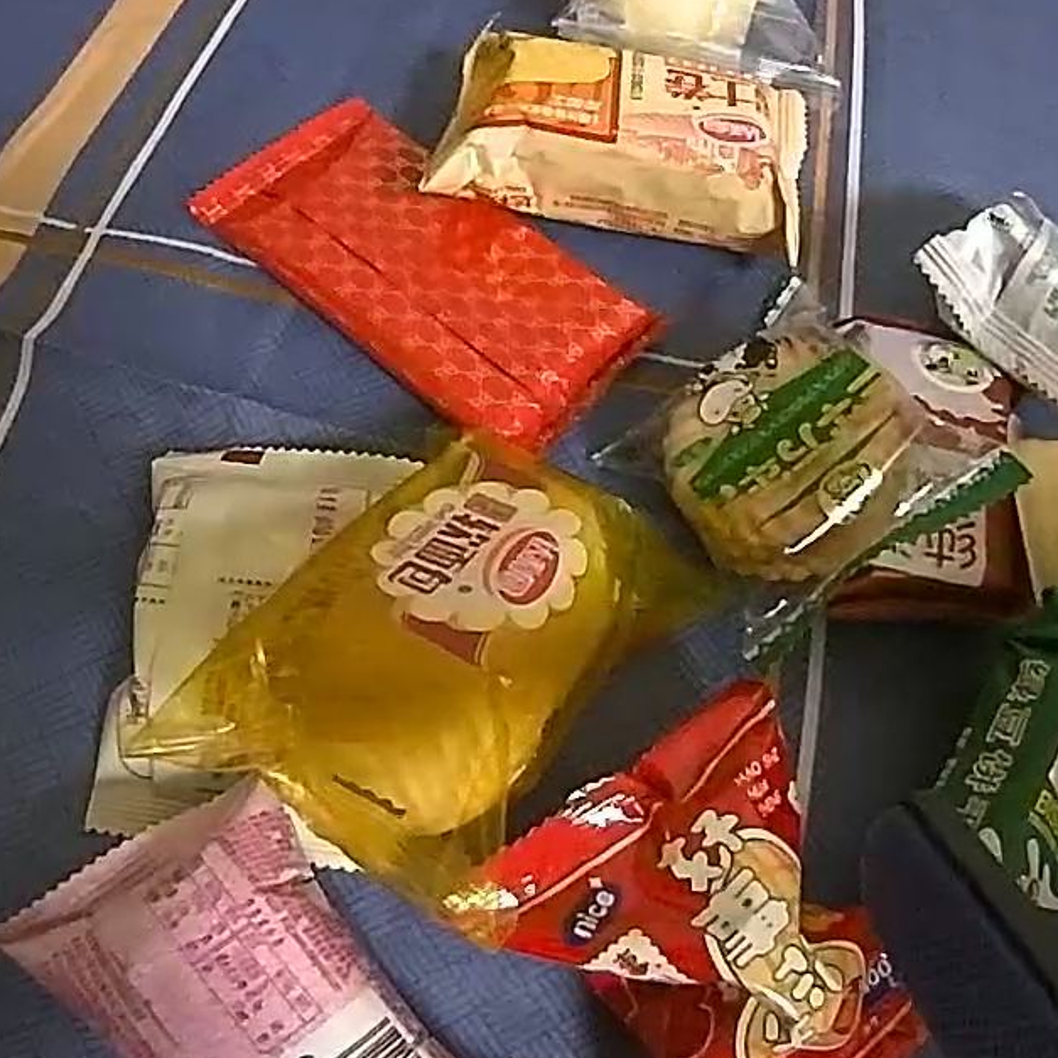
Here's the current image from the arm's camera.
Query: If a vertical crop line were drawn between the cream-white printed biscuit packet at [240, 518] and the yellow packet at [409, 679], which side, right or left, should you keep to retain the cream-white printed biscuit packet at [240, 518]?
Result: left
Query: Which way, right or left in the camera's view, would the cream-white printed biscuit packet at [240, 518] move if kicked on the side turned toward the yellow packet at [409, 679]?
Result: left
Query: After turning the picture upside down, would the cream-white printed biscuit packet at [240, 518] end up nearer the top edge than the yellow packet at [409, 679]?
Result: no
